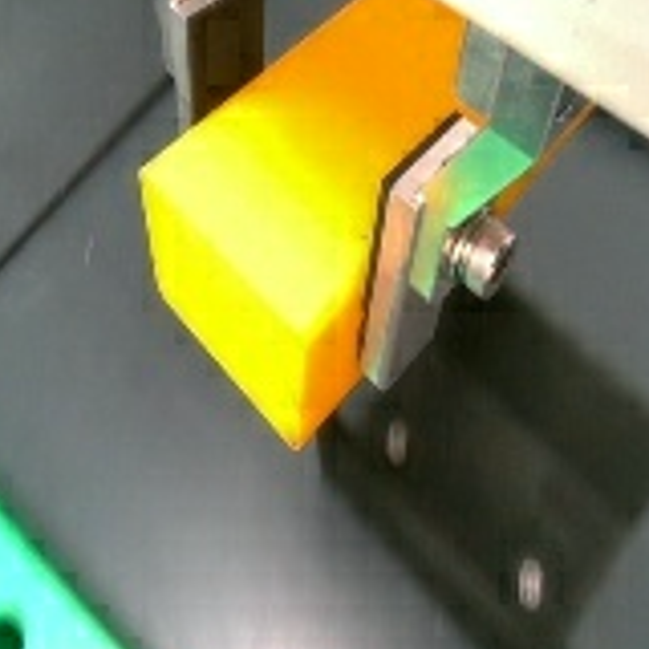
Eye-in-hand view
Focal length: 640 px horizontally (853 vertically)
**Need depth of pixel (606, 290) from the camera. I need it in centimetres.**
around 34.7cm

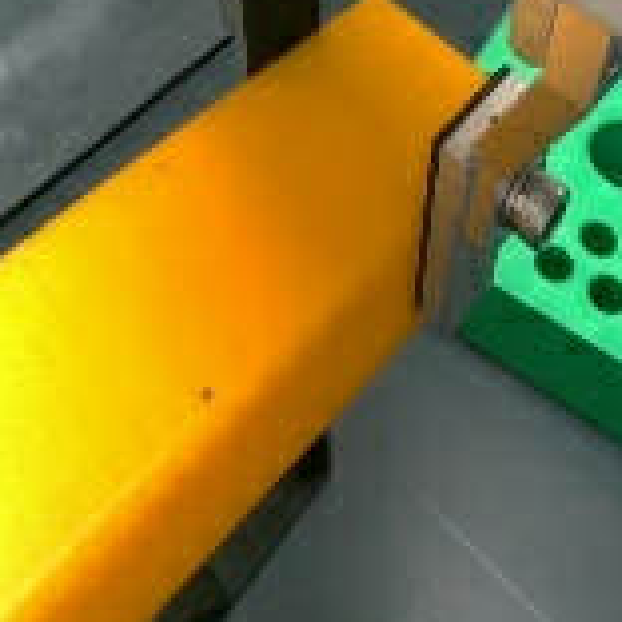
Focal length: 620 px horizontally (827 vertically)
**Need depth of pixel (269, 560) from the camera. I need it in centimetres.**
around 33.7cm

